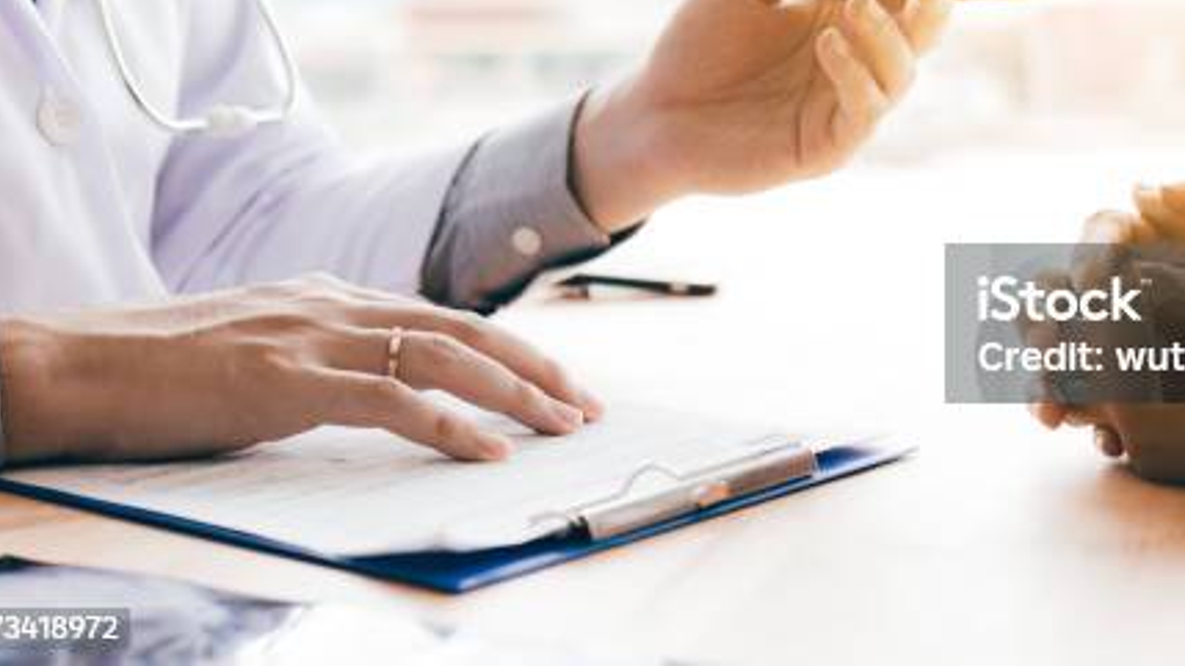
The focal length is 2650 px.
Operator: Estimate, in the real 3D scene, the distance from the clipboard located at (x=564, y=534) to the shirt cuff located at (x=512, y=216).
(a) 200 mm (b) 301 mm
Robot: b
Operator: Is the clipboard nearer the camera than the shirt cuff located at (x=512, y=216), or is it the reverse?
(a) the shirt cuff (b) the clipboard
Robot: b
